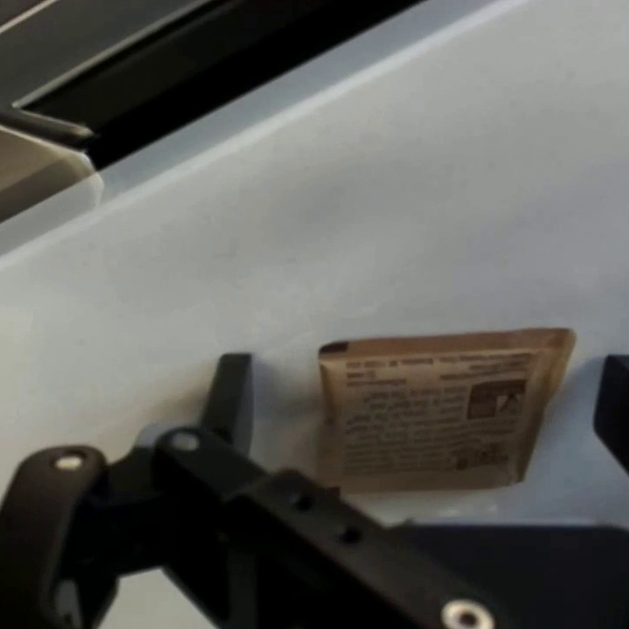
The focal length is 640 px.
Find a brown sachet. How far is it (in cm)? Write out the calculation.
Location: (439, 410)
Opposite edges: (324, 417), (546, 407)
Apparent size = sqrt((546 - 324)^2 + (417 - 407)^2) = 222 px
Real size ≈ 5.3 cm
Distance = focal length * real size / apparent size = 640 * 5.3 / 222 = 15.3 cm
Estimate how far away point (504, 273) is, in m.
0.149
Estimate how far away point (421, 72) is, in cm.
12.7
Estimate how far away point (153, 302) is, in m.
0.148
